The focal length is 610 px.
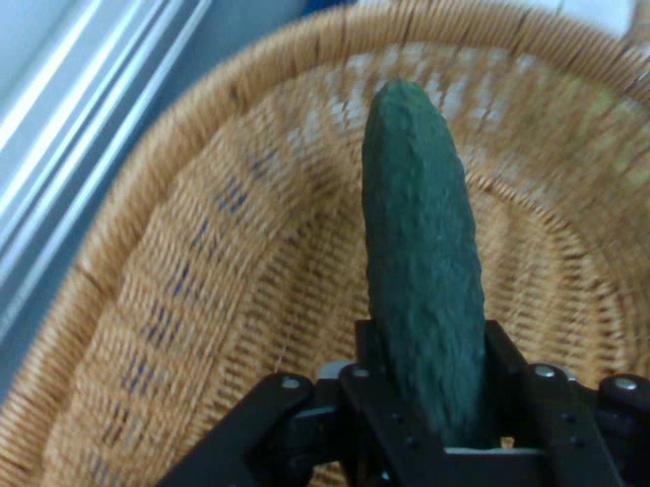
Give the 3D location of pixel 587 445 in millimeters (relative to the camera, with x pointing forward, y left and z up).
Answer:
(103, -44, -34)

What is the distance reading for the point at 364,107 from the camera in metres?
0.268

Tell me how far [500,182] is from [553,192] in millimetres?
23

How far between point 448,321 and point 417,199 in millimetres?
35

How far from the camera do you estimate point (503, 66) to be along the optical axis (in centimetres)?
26.7

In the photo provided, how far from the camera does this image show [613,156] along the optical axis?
0.262 meters

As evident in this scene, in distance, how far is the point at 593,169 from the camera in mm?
268

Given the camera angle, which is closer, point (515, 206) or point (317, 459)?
point (317, 459)

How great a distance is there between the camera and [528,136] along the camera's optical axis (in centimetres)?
27.7

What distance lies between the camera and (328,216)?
0.267 meters

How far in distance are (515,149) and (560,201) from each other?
0.100 ft

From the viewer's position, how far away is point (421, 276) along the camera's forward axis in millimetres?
155

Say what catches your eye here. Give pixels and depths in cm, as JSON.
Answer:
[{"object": "cucumber", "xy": [420, 255], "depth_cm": 15.8}]

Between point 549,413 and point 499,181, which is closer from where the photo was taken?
point 549,413

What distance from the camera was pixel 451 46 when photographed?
0.862 ft

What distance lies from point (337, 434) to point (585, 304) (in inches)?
6.62

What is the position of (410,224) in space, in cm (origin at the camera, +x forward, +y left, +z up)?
(16.2, -2.3, 0.5)
